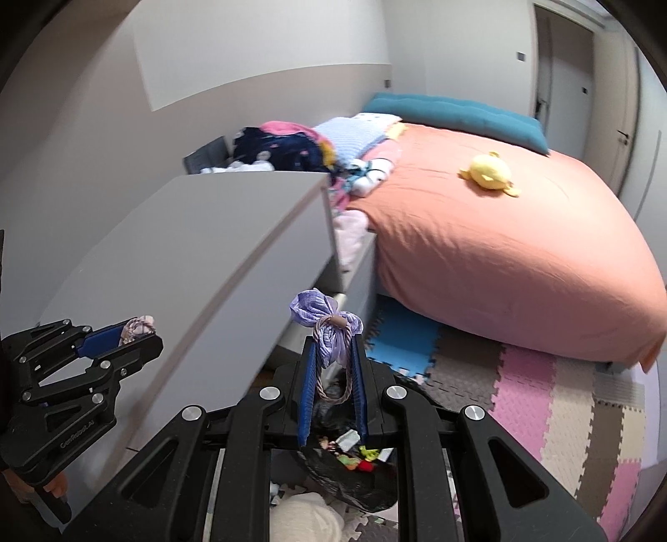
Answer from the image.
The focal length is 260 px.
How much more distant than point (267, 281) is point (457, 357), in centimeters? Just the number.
55.5
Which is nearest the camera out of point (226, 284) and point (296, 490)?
point (226, 284)
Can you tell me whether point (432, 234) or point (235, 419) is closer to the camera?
point (235, 419)
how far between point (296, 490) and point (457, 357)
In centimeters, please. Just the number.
77.7
